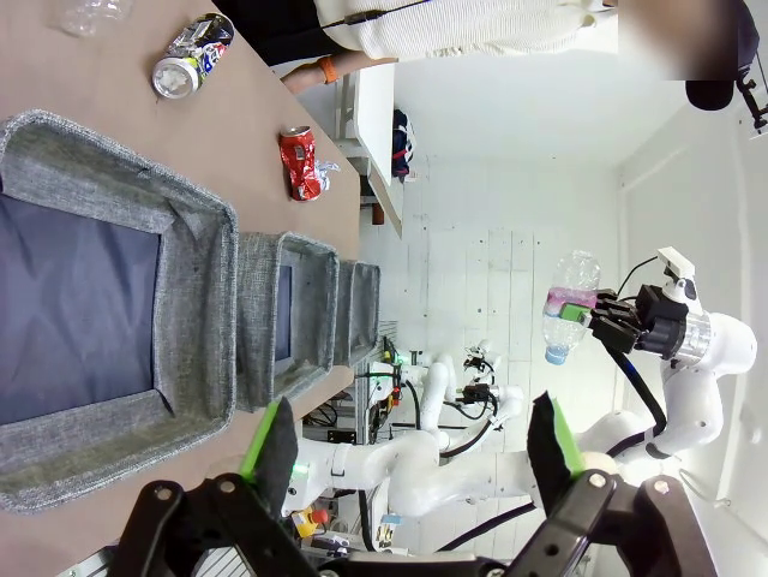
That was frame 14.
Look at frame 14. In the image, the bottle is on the right.
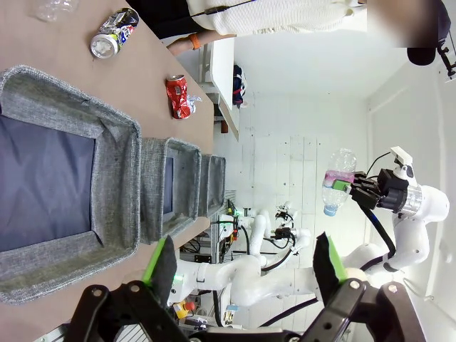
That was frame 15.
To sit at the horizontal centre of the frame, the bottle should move left.
